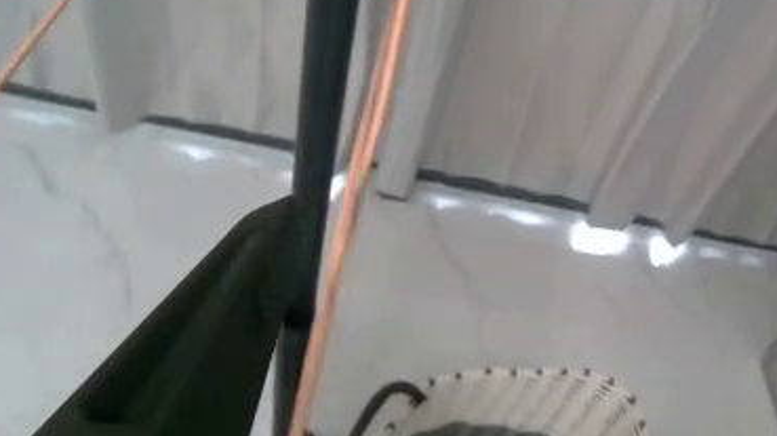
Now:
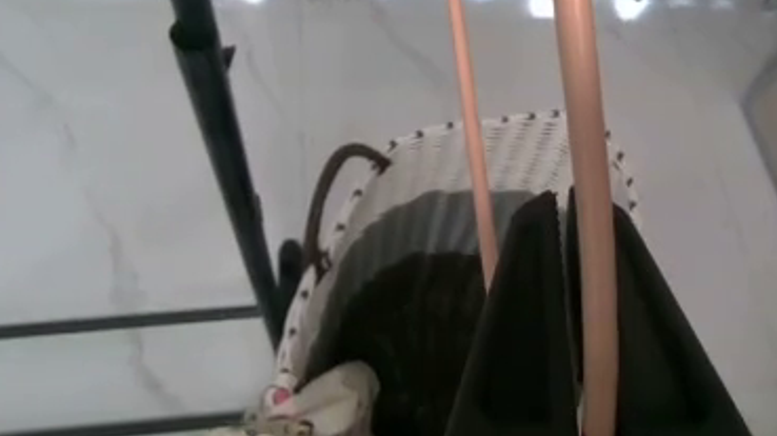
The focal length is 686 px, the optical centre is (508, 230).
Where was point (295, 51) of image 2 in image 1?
[352, 246]
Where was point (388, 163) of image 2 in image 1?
[424, 398]
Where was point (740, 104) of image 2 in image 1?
[761, 362]
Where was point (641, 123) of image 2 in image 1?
[663, 366]
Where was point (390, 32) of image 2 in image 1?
[441, 242]
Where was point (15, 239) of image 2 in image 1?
[49, 384]
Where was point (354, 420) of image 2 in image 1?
out of view
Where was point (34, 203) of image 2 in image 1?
[78, 351]
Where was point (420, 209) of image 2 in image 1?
out of view
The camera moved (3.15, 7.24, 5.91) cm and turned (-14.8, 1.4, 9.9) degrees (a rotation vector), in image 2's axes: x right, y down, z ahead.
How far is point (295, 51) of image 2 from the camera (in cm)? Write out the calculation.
Same point in image 1: (352, 246)
Lens distortion: small
Corrected for the turn = (352, 246) rotated by (14.8, -1.4, -9.9) degrees = (320, 96)
Parallax in y = 96 - 51 = 45 px
Pixels from centre = 96 - 230 = -134 px
Depth = (focal length * move down - pixels from centre * move ahead) / parallax = (686 * 7.24 - (-134) * 5.91) / 45 = (4966.64 - (-791.94)) / 45 = 5758.58 / 45 = 128.0 cm
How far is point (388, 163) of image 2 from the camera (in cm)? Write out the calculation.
Same point in image 1: (424, 398)
Lens distortion: small
Corrected for the turn = (424, 398) rotated by (14.8, -1.4, -9.9) degrees = (424, 232)
Parallax in y = 232 - 163 = 69 px
Pixels from centre = 232 - 230 = 2 px
Depth = (focal length * move down - pixels from centre * move ahead) / parallax = (686 * 7.24 - 2 * 5.91) / 69 = (4966.64 - 11.82) / 69 = 4954.82 / 69 = 71.8 cm
